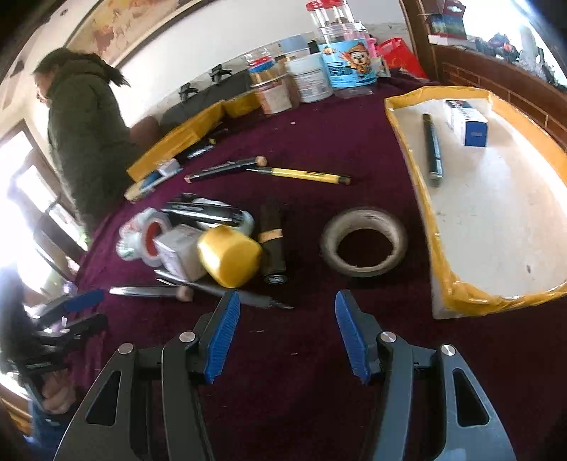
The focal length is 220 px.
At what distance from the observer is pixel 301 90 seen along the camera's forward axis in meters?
0.384

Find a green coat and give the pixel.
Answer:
[85, 128]

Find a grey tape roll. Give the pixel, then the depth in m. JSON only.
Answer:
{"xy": [365, 241], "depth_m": 0.154}

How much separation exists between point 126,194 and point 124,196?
1.3 cm

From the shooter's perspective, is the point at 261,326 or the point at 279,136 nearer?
the point at 261,326

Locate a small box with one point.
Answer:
(468,122)

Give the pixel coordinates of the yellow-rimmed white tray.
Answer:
(496, 231)

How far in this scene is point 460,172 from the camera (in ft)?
0.503

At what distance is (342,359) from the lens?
10.9 centimetres

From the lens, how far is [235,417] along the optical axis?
10.1 centimetres

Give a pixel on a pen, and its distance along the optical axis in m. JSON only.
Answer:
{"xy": [432, 149], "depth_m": 0.169}

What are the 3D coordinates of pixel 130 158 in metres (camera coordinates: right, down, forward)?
(-0.393, -0.206, 0.423)

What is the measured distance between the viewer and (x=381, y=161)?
20.5 centimetres

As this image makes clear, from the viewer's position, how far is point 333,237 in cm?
14.8

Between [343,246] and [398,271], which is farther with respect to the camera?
[343,246]

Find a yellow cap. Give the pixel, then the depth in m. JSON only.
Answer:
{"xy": [229, 257], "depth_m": 0.144}

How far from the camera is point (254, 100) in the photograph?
20.10 inches

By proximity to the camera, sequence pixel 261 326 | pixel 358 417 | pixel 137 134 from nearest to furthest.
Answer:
1. pixel 358 417
2. pixel 261 326
3. pixel 137 134

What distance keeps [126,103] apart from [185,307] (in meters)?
2.229

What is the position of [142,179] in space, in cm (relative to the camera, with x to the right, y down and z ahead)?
(-35.0, -14.8, 44.0)

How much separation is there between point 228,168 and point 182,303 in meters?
0.191

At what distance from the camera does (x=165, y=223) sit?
0.204 meters

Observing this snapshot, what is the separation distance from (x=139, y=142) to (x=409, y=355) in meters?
1.887
